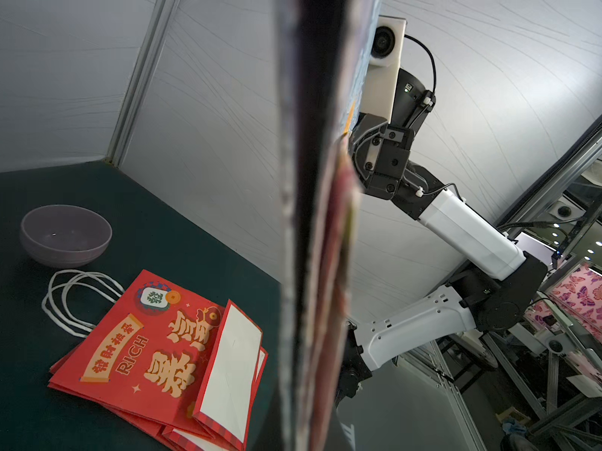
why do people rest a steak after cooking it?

so the juices stay in the meat

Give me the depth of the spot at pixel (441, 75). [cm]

59.5cm

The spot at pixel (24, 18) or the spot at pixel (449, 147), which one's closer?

The spot at pixel (24, 18)

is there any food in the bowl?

no, it looks empty

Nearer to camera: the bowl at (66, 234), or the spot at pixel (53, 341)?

The spot at pixel (53, 341)

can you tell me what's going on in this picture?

a robot workspace with a dark green table holding a bowl and some festive red paper bags, a white and black robot arm on the right, and a blurry object very close to the camera in the middle.

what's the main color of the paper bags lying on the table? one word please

red

